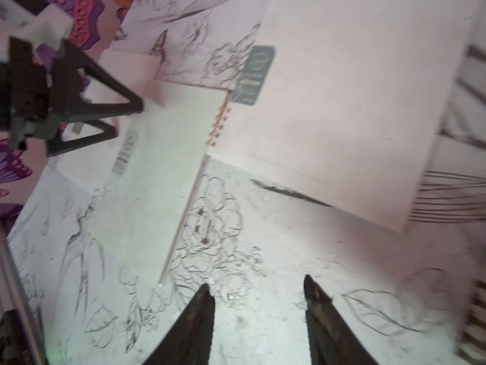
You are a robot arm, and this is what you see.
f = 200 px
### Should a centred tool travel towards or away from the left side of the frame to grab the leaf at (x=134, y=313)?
Towards.

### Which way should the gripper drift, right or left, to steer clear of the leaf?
Right.

